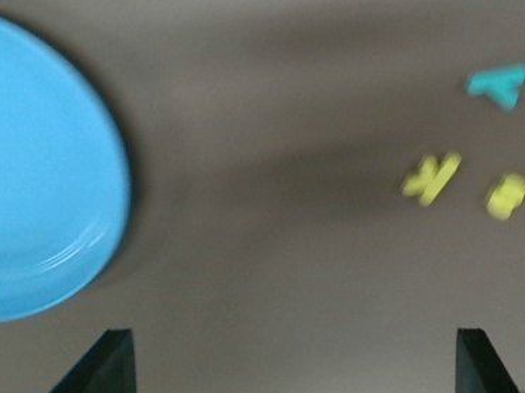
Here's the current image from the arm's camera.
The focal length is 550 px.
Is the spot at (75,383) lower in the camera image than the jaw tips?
yes
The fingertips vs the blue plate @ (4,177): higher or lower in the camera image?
lower
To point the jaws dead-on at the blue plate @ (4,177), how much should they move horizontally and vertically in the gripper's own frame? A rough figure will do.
187 mm left; 22 mm up
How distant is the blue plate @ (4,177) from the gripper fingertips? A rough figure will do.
about 250 mm
